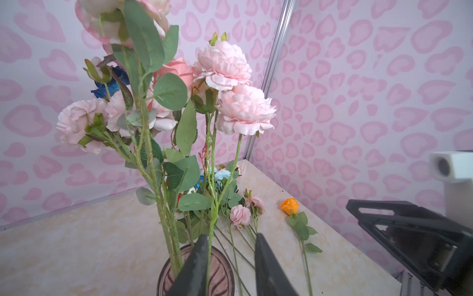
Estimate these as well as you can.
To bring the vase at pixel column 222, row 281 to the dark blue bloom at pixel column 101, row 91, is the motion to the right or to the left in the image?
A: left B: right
A
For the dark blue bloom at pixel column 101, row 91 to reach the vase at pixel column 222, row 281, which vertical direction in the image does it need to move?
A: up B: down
B
